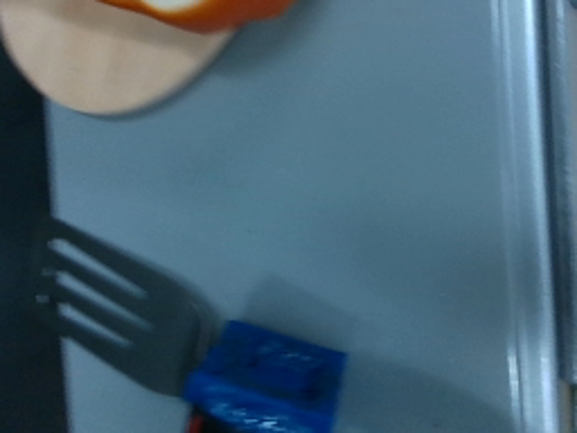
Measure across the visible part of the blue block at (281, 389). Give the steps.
Real size ≈ 3.9 cm
Opposite edges: (200, 364), (334, 406)
Size in pixels = √((334 − 200)² + (406 − 364)²) = 140 px
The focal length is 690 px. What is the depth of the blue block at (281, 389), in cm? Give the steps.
Distance = focal length × real size ÷ size in pixels = 690 × 3.9 ÷ 140 = 19.2 cm
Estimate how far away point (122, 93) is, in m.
0.23
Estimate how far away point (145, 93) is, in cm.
23.2
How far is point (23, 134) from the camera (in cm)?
42.9
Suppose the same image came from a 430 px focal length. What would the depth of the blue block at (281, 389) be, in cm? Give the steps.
Distance = focal length × real size ÷ size in pixels = 430 × 3.9 ÷ 140 = 12.0 cm
